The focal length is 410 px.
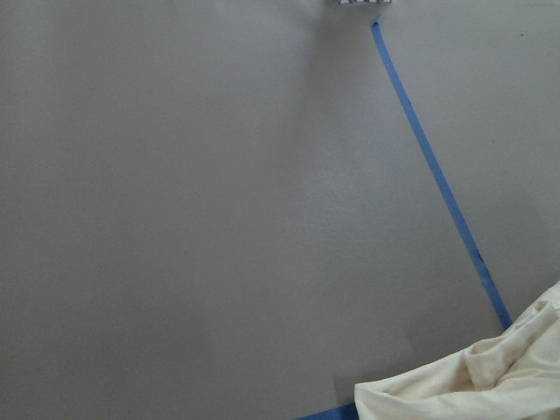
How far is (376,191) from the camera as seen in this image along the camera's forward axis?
0.342 m

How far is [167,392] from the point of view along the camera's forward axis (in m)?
0.252

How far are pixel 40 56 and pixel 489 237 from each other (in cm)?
40.9

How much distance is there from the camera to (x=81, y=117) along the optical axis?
1.067ft

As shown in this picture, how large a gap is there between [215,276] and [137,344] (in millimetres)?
66

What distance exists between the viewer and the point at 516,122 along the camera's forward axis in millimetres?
405

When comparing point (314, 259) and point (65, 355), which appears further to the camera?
point (314, 259)

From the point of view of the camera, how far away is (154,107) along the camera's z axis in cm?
34.1

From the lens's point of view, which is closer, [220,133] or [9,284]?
[9,284]

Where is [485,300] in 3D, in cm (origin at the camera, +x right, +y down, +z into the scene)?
(15.9, 6.9, 31.6)

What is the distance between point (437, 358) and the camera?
0.290 metres

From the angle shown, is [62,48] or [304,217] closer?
[304,217]

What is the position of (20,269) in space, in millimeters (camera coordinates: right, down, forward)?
(-172, 38, 269)

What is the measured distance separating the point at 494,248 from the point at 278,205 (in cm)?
18.4

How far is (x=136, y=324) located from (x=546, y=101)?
17.64 inches

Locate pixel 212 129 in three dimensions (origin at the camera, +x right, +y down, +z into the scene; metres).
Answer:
(-0.057, -0.069, 0.341)

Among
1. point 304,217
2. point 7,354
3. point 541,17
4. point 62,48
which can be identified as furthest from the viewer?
point 541,17

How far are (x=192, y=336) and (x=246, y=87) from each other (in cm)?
22.0

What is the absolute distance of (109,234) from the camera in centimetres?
28.9

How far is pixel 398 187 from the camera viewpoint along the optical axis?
347mm

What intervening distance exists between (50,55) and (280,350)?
308 mm

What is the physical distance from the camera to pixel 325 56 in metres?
0.399

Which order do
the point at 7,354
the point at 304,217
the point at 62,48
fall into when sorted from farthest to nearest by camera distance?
the point at 62,48 > the point at 304,217 > the point at 7,354
